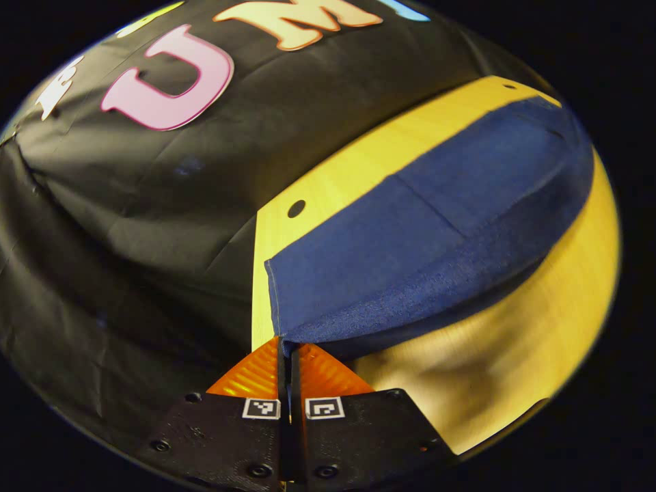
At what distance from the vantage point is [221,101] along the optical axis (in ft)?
1.187

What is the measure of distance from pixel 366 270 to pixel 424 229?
93 mm

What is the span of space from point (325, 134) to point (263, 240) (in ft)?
1.165

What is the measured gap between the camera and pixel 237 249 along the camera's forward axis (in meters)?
0.690

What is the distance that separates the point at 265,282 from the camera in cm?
38.4

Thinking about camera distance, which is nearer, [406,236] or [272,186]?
[406,236]

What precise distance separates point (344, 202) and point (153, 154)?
519 mm

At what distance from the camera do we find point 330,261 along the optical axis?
1.039 ft

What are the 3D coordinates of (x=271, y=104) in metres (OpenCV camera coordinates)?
(-0.117, -0.387, 0.410)

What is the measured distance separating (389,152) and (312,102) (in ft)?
0.784

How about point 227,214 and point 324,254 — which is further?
point 227,214

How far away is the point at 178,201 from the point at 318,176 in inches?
16.21

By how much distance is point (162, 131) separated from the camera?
360 mm

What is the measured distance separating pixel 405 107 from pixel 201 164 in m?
0.605

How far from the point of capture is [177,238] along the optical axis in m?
0.583

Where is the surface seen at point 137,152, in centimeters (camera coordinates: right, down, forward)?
(-49.3, -29.8, 36.3)

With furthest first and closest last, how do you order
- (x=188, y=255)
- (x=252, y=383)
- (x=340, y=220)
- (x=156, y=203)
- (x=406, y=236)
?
(x=188, y=255), (x=156, y=203), (x=340, y=220), (x=406, y=236), (x=252, y=383)

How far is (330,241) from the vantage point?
34.4 cm

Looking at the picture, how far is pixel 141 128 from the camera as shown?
323mm

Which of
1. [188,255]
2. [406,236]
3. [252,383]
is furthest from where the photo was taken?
[188,255]

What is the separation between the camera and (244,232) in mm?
661

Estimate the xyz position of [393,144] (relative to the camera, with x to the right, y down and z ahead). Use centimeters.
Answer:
(15.1, -24.7, 41.5)

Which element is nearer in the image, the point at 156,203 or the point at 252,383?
the point at 252,383
